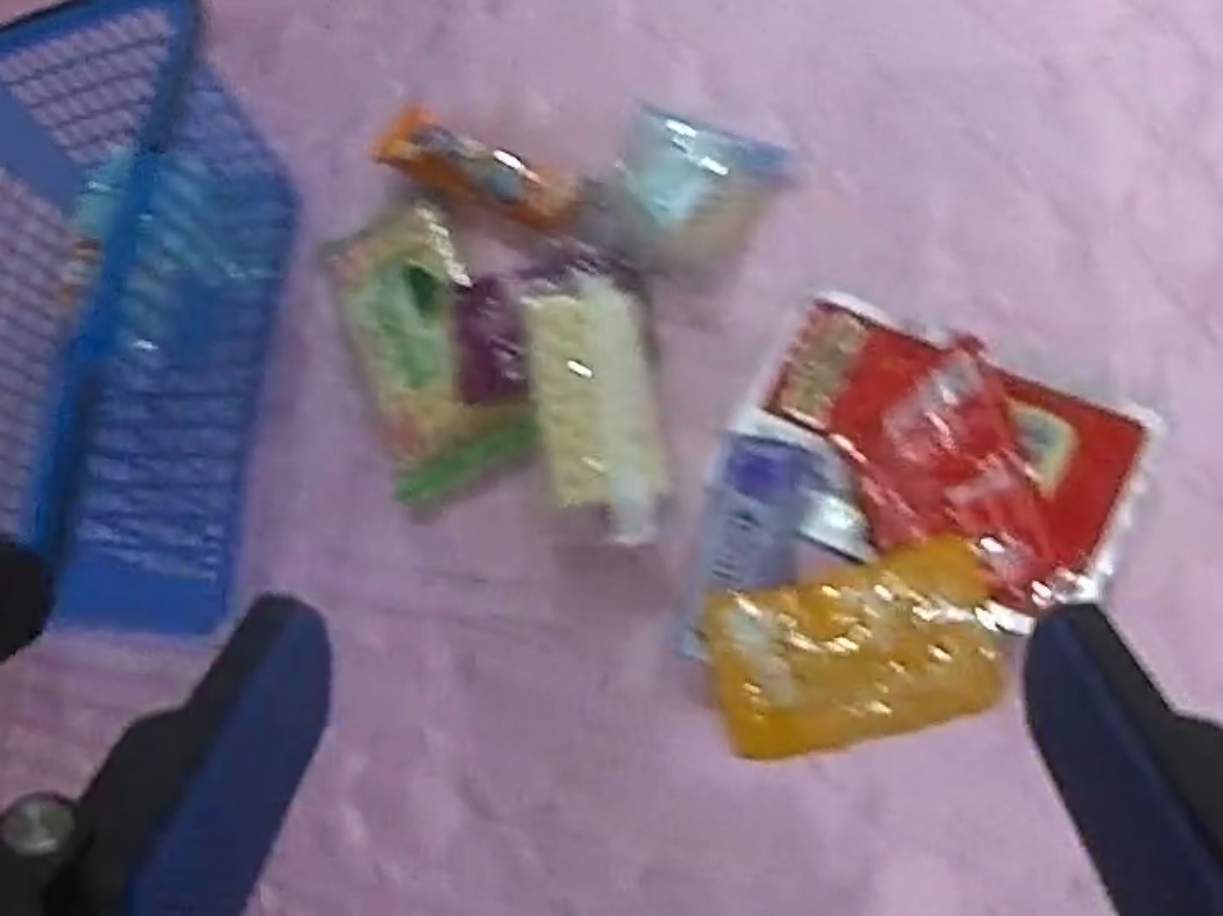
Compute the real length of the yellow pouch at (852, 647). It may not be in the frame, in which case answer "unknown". 0.093 meters
